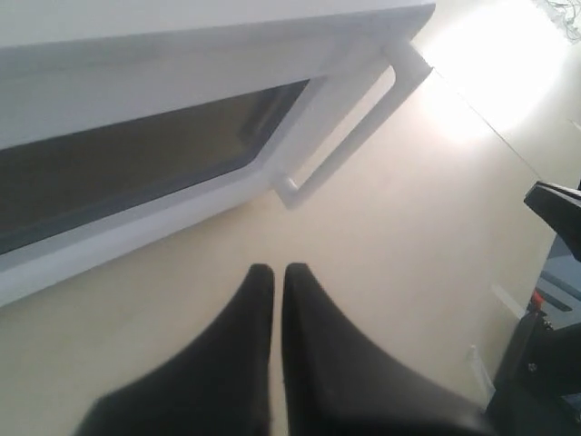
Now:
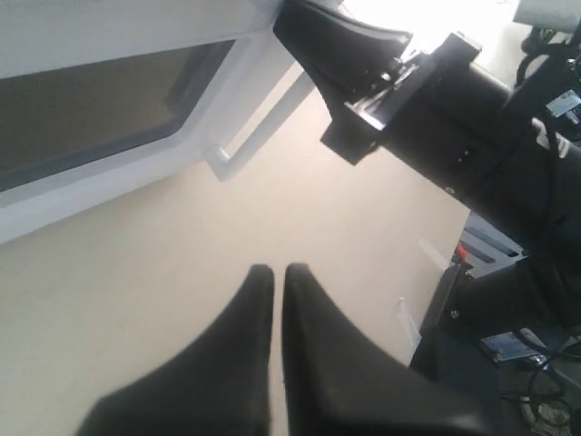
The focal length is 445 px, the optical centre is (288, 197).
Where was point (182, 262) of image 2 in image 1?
hidden
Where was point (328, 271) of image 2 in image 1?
[396, 312]
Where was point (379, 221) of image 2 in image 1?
[450, 263]
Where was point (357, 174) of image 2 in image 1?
[426, 214]
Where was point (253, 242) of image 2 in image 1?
[322, 279]
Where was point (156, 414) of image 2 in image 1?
on the gripper
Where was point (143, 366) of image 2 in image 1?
hidden
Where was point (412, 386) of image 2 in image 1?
on the gripper
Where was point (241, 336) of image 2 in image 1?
on the gripper
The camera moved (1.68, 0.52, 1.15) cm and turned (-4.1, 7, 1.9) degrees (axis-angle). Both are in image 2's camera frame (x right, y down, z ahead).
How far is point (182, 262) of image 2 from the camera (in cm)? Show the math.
Same point in image 1: hidden, so can't triangulate
Estimated depth ~ 41.2 cm
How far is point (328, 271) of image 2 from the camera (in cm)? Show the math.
Same point in image 1: (396, 312)
Lens distortion: small
With the camera's turn undone = (396, 312) rotated by (4.1, -7, -1.9) degrees = (342, 274)
Shift in x = 342 - 328 = 14 px
Pixels from centre = 342 - 288 = 54 px
Depth = (focal length * move right - pixels from centre * move ahead) / shift = (445 * 1.68 - 54 * 1.15) / 14 = (747.6 - 62.1) / 14 = 685.5 / 14 = 49.0 cm
